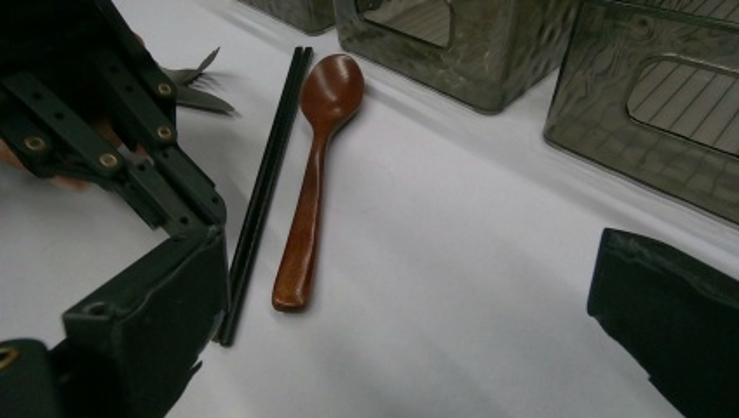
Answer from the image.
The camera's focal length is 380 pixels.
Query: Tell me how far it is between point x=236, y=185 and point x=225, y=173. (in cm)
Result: About 1.4 cm.
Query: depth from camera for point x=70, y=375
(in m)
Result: About 0.052 m.
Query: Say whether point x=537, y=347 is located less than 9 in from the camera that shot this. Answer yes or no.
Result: Yes.
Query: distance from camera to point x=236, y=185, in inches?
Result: About 8.4 in.
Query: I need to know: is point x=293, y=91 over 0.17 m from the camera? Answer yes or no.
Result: Yes.
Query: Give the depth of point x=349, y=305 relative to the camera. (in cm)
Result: About 15.7 cm.
